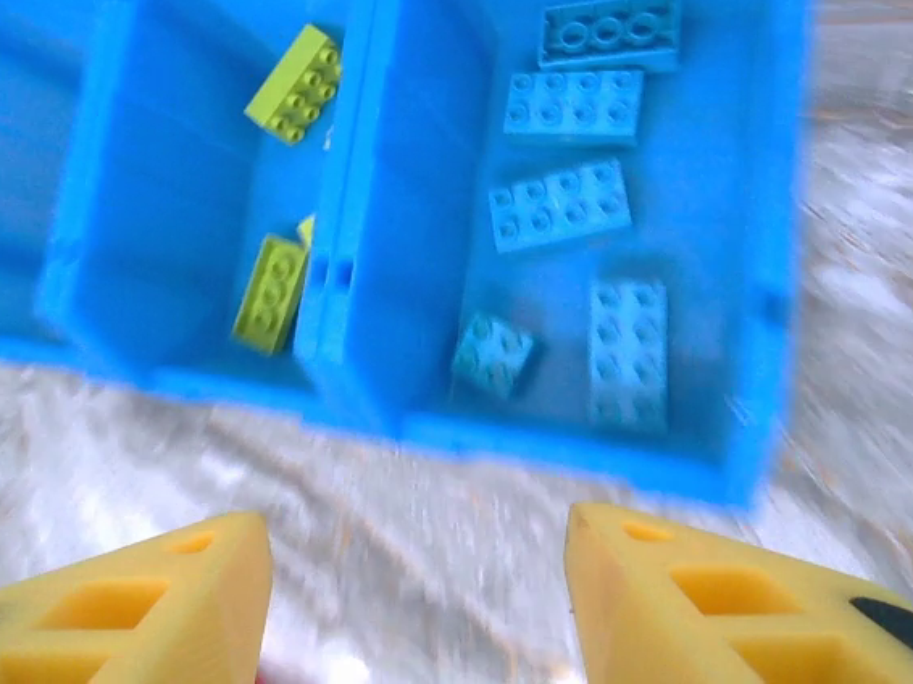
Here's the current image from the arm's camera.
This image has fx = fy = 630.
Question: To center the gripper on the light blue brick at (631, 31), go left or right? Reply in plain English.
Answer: In the photo, the light blue brick at (631, 31) is found to the right of the gripper.

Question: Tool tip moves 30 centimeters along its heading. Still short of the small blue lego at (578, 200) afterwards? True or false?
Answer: false

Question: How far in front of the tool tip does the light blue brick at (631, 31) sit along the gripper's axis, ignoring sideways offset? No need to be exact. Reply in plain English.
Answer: The forward offset of the light blue brick at (631, 31) from the gripper's fingertips along the approach axis is 10 inches.

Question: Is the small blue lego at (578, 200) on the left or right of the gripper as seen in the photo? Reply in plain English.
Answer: From the hand's current position, the small blue lego at (578, 200) is to the right.

